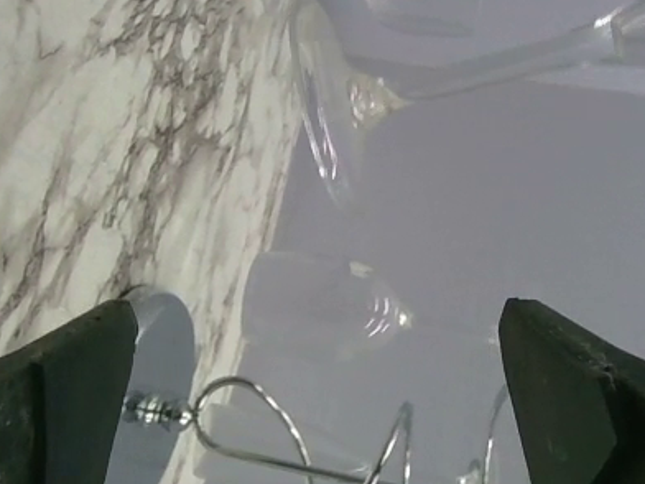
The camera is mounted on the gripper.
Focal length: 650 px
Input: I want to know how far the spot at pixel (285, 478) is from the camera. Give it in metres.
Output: Close to 0.657 m.
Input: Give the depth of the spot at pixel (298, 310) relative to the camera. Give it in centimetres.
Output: Maybe 73.3 cm.
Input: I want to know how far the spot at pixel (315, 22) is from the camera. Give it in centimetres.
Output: I'd estimate 75.8 cm.
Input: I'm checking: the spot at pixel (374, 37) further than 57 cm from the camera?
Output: Yes.
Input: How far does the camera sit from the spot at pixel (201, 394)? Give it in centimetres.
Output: Somewhere near 54.0 cm.
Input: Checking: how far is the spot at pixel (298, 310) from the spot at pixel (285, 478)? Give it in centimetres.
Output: Estimated: 17.8 cm.
